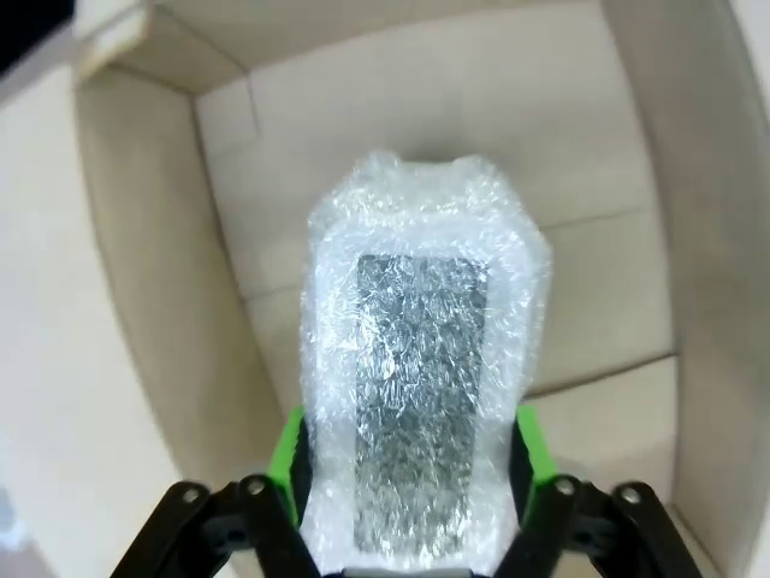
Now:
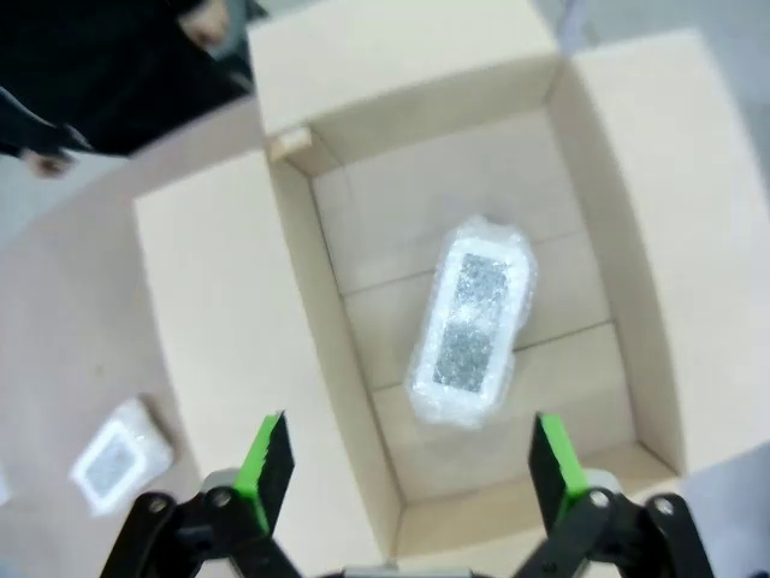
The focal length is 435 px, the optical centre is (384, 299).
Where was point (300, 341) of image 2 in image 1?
[139, 434]
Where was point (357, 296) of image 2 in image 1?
[266, 302]
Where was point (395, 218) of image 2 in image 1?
[331, 165]
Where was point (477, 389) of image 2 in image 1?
[462, 483]
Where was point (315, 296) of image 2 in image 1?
[174, 331]
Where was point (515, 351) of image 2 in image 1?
[525, 395]
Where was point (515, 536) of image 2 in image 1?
out of view
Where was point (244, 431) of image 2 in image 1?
[95, 546]
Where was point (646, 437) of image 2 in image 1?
[687, 512]
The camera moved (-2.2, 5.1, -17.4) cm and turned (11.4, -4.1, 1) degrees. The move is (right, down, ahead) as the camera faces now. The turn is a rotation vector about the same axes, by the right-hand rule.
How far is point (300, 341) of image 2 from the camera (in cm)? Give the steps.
Match in image 1: (139, 434)
Lens distortion: too large to triangulate
Estimated depth ≈ 31.1 cm
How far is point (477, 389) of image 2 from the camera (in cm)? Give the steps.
Match in image 1: (462, 483)
Lens distortion: too large to triangulate
Estimated depth ≈ 34.5 cm
